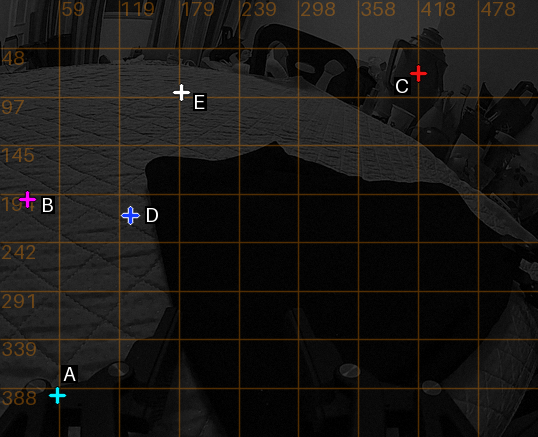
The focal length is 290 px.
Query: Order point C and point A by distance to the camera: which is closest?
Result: Point A
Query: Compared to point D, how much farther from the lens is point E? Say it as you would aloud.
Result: Two hundred fifty-three millimetres
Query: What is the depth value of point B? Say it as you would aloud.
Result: One hundred forty-five millimetres
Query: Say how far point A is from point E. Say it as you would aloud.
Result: Four hundred fifty-six millimetres
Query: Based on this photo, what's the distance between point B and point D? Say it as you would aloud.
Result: Eighty-one millimetres
